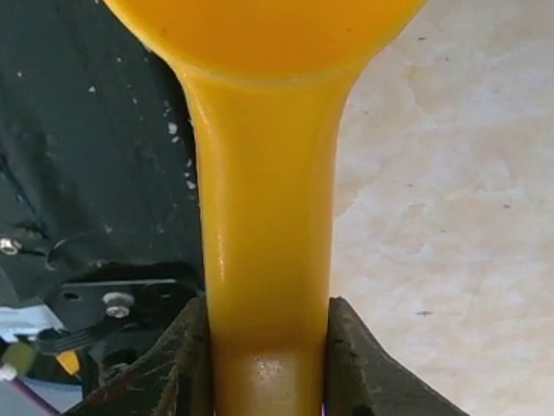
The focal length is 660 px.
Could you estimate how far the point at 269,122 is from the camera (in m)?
0.103

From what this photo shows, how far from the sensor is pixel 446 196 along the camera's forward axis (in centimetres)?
23.6

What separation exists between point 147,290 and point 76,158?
3.45 inches

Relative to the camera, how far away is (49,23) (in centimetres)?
17.2

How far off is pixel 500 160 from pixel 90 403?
6.65 inches

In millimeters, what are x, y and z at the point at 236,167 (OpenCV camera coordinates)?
(-7, -6, 106)

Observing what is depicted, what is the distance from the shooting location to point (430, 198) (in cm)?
23.7

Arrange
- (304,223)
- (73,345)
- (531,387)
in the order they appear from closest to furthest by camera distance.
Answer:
(304,223)
(73,345)
(531,387)

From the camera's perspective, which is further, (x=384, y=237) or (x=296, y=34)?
(x=384, y=237)

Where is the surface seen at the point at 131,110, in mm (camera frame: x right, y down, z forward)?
(-44, -29, 200)

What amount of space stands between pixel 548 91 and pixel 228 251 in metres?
0.125

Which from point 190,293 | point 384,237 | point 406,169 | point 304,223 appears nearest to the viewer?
point 304,223

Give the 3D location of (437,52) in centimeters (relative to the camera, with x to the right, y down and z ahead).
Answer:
(4.4, -4.3, 18.0)

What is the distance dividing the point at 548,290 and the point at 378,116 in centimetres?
14.7

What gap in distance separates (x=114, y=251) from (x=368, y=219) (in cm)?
10.2

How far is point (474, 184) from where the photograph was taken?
0.230m

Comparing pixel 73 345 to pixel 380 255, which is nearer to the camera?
pixel 380 255

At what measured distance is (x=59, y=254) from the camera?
0.864 feet

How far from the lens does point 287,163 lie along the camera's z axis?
0.350 feet

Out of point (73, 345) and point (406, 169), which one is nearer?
point (406, 169)

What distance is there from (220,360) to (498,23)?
11.3cm

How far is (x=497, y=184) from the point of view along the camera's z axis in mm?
229

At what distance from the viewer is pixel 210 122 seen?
0.102 metres
